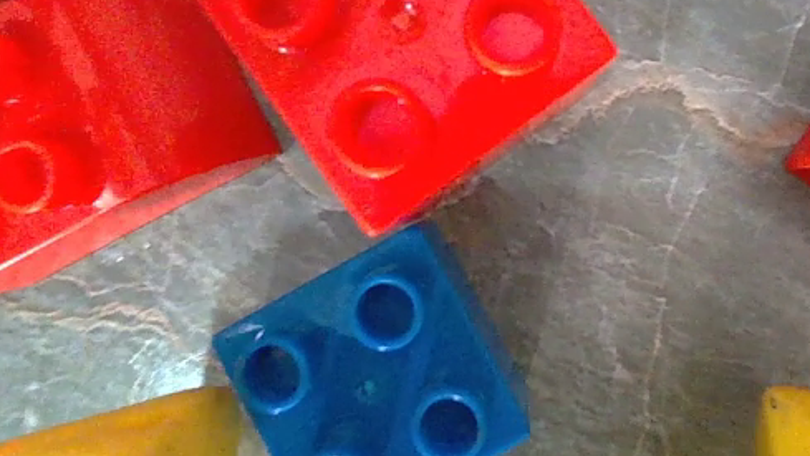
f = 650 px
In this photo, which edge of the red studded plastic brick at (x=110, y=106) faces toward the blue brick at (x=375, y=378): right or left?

right

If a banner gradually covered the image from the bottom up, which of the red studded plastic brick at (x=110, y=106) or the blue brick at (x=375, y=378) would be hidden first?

the blue brick

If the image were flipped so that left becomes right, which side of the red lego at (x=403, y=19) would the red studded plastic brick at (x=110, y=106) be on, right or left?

right

